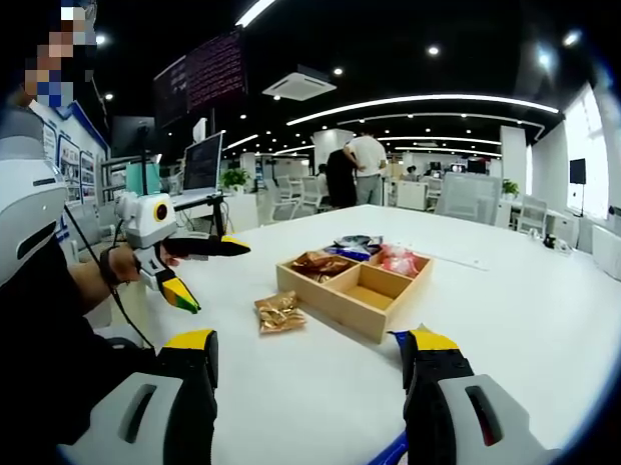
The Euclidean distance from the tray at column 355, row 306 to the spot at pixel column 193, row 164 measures 93.5 centimetres.
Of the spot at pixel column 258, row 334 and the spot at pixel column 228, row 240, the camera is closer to the spot at pixel column 258, row 334.
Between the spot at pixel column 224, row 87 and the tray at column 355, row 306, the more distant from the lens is the spot at pixel column 224, row 87.
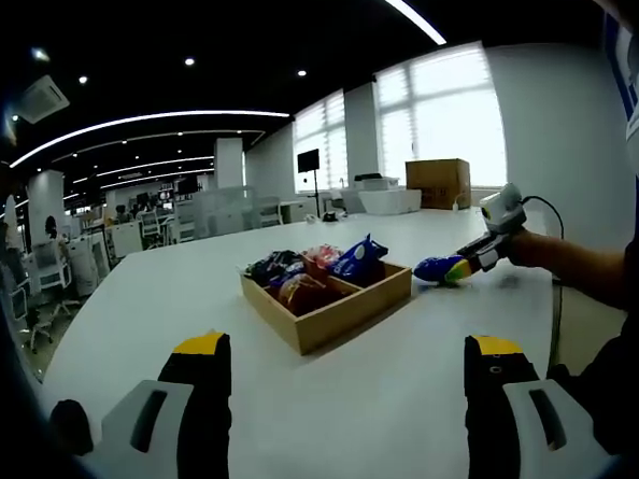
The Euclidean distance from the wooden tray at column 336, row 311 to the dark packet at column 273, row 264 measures 14.4 centimetres.
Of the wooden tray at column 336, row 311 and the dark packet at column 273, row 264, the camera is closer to the wooden tray.
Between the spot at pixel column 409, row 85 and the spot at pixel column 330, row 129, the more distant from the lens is the spot at pixel column 330, row 129.
